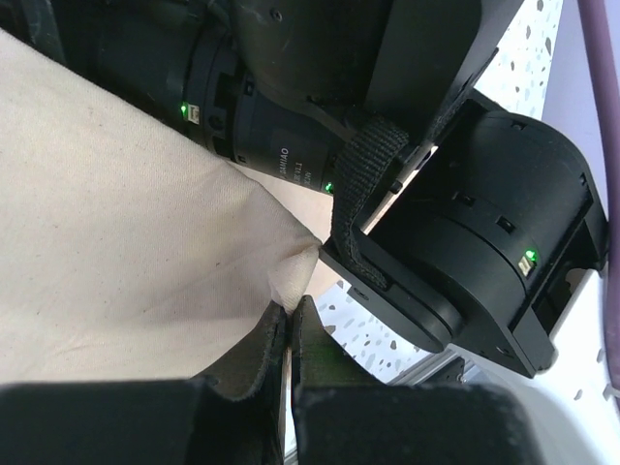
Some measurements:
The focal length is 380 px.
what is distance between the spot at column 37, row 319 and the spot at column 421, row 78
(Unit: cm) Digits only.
22.2

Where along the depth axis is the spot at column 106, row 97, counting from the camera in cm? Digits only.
14.2

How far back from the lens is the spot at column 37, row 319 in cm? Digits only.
19.8

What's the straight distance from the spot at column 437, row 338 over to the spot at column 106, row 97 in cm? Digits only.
14.7

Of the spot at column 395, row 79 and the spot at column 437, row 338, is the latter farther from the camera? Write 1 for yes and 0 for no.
1

